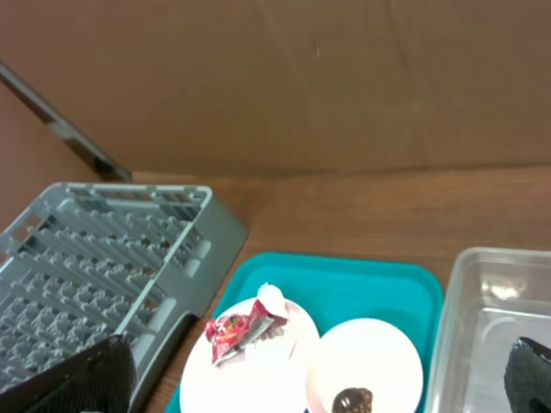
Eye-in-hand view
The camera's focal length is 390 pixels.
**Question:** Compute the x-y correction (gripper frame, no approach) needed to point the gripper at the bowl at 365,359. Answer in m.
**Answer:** Right 0.049 m and down 0.246 m.

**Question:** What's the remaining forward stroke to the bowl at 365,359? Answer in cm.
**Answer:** 24.6 cm.

